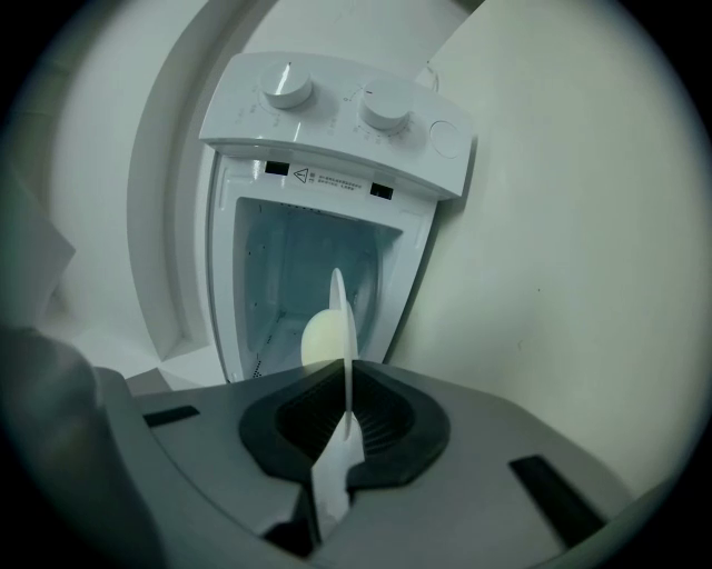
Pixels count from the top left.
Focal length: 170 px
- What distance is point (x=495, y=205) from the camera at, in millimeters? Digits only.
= 115
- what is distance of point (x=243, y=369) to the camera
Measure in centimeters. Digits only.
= 20.7
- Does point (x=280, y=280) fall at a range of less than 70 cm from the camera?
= yep
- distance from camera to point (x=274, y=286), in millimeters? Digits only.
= 403
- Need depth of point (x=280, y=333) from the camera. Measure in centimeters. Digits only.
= 38.4
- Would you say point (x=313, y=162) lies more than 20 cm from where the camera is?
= nope
